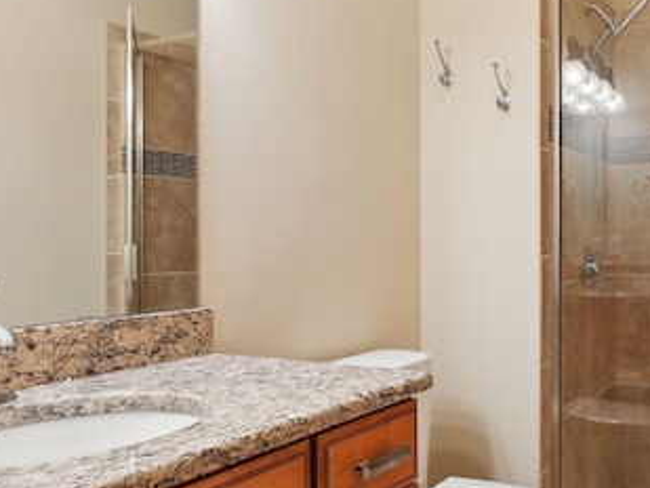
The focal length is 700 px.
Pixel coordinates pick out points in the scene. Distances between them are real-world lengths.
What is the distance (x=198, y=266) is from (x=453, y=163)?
1.00 m

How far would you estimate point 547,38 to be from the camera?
2119 millimetres

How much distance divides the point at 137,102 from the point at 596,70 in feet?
4.94

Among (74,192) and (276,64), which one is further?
(276,64)

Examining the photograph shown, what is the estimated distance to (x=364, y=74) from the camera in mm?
2068

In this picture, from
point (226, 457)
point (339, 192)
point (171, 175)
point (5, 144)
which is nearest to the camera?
point (226, 457)

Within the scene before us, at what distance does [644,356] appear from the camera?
7.33 ft

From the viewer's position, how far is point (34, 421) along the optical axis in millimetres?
1102

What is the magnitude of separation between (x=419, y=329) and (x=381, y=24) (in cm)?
98

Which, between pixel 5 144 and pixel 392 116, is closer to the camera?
pixel 5 144

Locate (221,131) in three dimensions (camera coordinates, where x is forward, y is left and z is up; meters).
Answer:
(1.64, 0.22, 0.25)

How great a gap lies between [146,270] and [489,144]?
116 cm

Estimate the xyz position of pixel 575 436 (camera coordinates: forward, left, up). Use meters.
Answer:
(2.25, -0.84, -0.65)

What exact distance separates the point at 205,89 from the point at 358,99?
22.6 inches

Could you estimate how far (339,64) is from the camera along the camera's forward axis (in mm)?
1975

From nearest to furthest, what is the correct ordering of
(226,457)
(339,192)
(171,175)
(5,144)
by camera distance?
(226,457)
(5,144)
(171,175)
(339,192)

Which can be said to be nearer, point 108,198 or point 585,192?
point 108,198

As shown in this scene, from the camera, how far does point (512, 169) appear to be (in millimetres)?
2112

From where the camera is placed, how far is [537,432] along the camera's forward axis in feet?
6.83

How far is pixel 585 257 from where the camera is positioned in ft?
7.36

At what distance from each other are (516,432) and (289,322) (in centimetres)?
85

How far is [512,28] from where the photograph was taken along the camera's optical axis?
6.94 ft

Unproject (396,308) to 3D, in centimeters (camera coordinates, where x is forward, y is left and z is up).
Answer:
(219, -23, -20)
